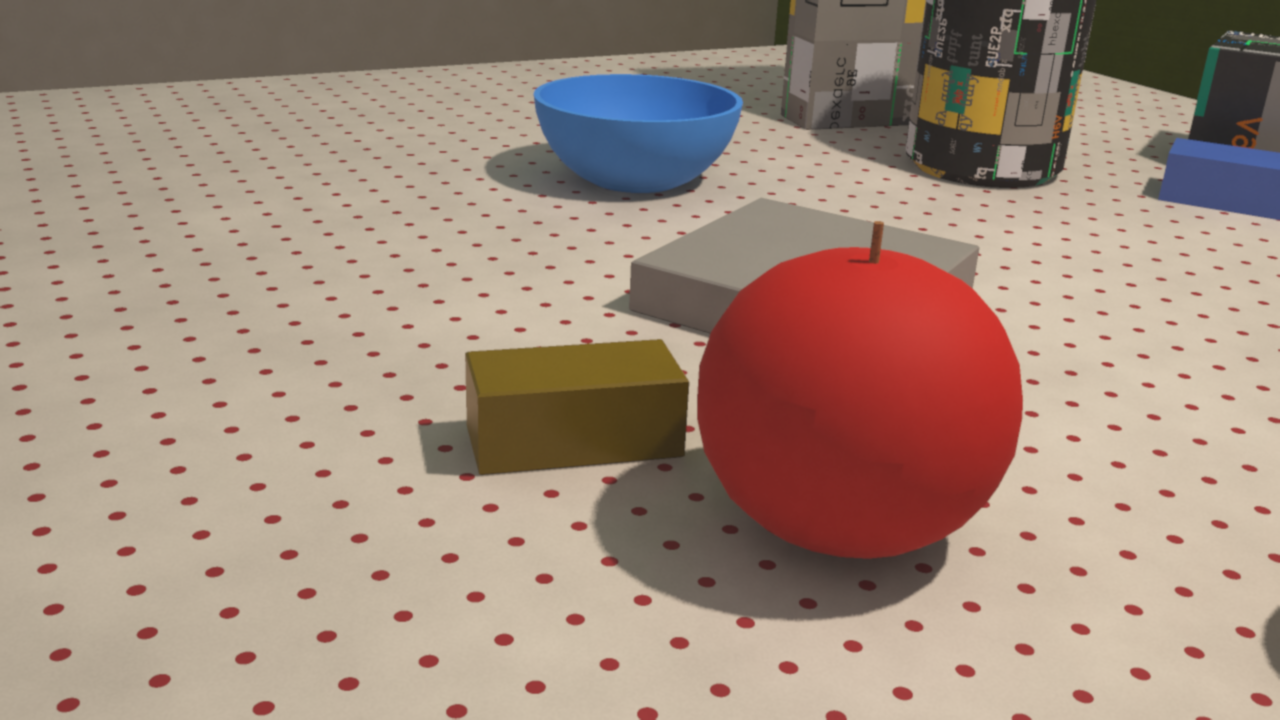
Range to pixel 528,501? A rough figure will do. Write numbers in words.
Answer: Three hundred thirty-seven millimetres
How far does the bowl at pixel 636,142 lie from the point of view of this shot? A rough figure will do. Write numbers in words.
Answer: Five hundred sixty-three millimetres
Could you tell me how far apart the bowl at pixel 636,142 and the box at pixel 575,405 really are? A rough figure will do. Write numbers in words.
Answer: Two hundred forty-six millimetres
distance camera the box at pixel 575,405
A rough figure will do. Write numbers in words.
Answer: Three hundred forty-six millimetres
